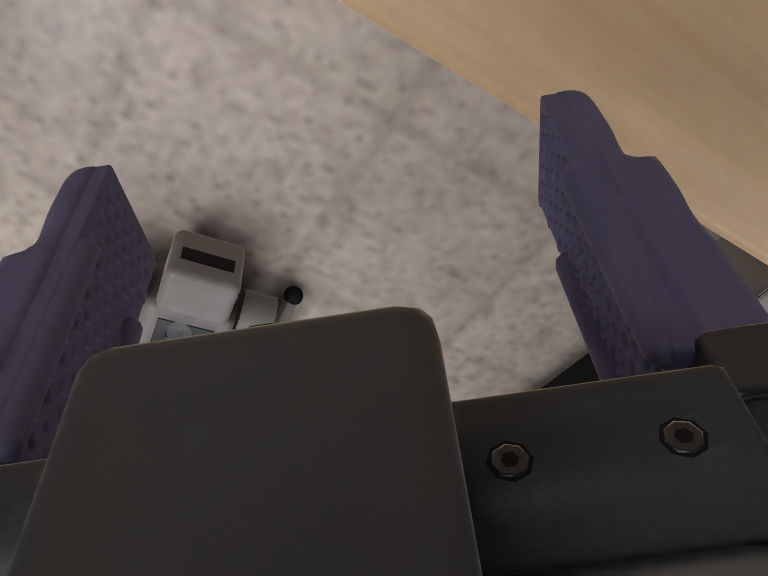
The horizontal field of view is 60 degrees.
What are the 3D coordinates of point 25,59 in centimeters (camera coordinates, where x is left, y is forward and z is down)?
(52.9, 98.7, -33.7)

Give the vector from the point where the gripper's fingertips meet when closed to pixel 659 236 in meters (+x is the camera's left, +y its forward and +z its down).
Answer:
(-0.055, -0.051, 0.017)

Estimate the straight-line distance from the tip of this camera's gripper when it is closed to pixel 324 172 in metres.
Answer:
1.016

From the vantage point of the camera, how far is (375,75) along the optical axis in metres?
1.041

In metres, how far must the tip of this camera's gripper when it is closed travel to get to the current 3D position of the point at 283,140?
0.987

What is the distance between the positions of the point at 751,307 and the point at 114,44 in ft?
3.470

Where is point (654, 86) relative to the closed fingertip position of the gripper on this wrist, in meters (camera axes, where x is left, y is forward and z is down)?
(-0.132, 0.142, -0.065)

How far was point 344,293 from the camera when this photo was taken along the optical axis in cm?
134.5

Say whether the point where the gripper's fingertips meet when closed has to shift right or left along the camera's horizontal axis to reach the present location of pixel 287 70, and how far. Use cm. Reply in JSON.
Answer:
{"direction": "left", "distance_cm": 13.6}

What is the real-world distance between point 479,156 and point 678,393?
111.4cm

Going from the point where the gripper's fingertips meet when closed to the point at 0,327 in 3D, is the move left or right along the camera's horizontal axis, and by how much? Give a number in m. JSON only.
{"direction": "left", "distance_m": 0.052}

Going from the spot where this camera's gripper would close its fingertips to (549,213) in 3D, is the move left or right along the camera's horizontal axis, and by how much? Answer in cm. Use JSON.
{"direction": "right", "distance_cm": 4.8}

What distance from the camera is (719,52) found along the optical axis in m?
0.289

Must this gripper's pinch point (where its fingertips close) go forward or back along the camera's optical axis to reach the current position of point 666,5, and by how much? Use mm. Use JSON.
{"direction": "forward", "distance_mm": 118}

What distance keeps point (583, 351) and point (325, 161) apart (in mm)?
760

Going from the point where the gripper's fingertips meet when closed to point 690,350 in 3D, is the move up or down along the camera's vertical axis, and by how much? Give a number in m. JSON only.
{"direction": "down", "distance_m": 0.033}

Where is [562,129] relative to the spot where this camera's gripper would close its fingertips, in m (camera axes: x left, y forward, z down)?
(-0.047, -0.023, -0.007)

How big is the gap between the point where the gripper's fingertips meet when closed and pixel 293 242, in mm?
1107

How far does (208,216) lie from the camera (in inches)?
47.12

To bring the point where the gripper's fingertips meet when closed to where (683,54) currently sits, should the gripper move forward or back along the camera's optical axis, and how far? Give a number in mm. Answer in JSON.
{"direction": "forward", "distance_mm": 133}
